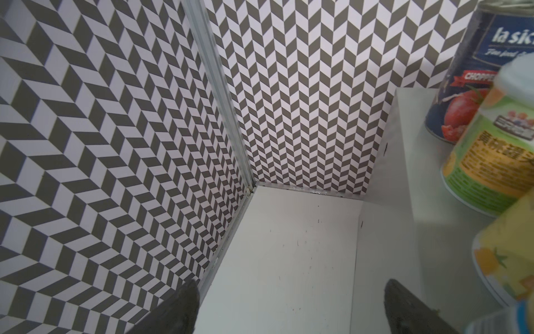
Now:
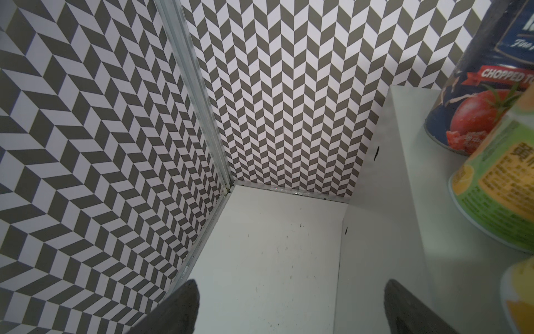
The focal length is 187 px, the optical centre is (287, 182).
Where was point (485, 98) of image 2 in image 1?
[469, 96]
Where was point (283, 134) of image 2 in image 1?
[300, 136]
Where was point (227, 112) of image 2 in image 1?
[250, 119]
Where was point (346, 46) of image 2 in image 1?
[356, 54]
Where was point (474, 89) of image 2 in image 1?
[460, 89]
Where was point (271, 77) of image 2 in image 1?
[289, 86]
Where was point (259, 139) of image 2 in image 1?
[278, 143]
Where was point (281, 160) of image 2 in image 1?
[298, 161]
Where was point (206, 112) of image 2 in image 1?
[232, 121]
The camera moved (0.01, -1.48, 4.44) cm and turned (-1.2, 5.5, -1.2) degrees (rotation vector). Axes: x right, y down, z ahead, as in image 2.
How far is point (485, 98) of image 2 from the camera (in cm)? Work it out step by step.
Match in image 1: (469, 96)
Lens distortion: small
Corrected for the turn = (469, 96) rotated by (1.2, -5.5, 1.2) degrees = (440, 102)
Disparity in x = 440 − 485 = -45 px
Pixels from centre = 440 − 287 = 153 px
Depth = (focal length × move right − pixels from centre × move ahead) / disparity = (187 × 0.01 − 153 × 4.44) / (-45) = (1.87 − 679.32) / (-45) = -677.45 / (-45) = 15.1 cm
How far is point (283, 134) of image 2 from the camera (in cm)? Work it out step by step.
Match in image 1: (300, 136)
Lens distortion: small
Corrected for the turn = (300, 136) rotated by (1.2, -5.5, 1.2) degrees = (283, 132)
Disparity in y = 132 − 134 = -2 px, too small to triangulate
Estimated depth ≈ 50.6 cm
